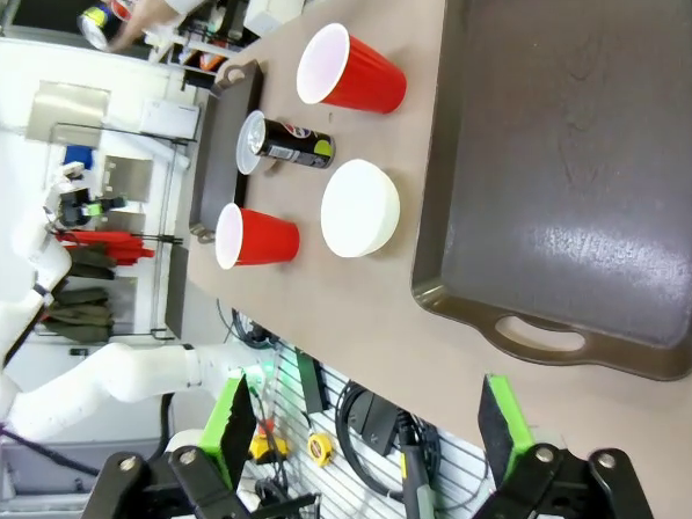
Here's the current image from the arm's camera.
depth from camera for pixel <638, 180>
roughly 270 millimetres

depth from camera for pixel <135, 264>
roughly 3939 millimetres

depth from camera for pixel <629, 370>
roughly 249 millimetres

depth from camera for pixel <466, 295>
roughly 400 millimetres

depth from camera for pixel <175, 220>
roughly 4075 millimetres

depth from camera for pixel <257, 494>
roughly 903 millimetres

depth of pixel <482, 516>
roughly 71 millimetres

